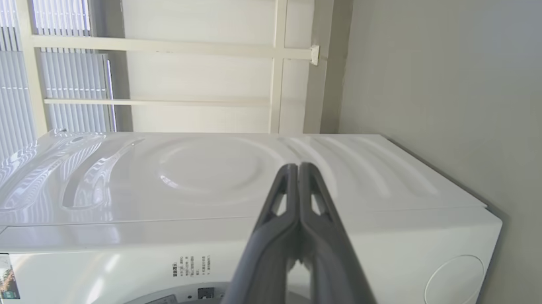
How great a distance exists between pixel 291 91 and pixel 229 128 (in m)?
0.27

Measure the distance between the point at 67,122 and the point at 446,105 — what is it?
1113 millimetres

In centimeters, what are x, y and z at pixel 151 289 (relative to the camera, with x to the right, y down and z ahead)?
(-13.7, 15.8, 39.8)

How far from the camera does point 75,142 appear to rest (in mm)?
628

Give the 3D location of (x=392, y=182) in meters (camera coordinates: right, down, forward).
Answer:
(0.188, 0.047, 0.503)

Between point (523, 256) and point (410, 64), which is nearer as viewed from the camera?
point (523, 256)

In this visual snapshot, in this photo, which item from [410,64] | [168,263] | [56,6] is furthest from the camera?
[56,6]

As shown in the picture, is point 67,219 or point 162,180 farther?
point 162,180

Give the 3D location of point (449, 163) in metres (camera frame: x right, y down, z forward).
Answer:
(0.338, 0.022, 0.604)

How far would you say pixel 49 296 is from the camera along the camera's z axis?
38.8 cm

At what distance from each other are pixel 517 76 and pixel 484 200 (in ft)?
0.68

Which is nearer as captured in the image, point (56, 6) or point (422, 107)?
point (422, 107)

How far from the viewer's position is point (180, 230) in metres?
0.40

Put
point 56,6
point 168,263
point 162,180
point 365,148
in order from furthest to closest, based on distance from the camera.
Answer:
point 56,6 → point 365,148 → point 162,180 → point 168,263

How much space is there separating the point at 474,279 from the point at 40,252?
22.01 inches

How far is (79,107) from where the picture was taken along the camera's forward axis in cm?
107.5

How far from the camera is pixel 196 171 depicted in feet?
1.72

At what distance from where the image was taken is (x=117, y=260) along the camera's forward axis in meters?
0.37

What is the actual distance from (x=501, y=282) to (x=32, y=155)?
2.592ft

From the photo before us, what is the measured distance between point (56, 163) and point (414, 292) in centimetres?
58.0

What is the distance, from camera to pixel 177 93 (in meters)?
1.14

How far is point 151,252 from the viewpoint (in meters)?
0.38

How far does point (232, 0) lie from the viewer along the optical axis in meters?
1.04
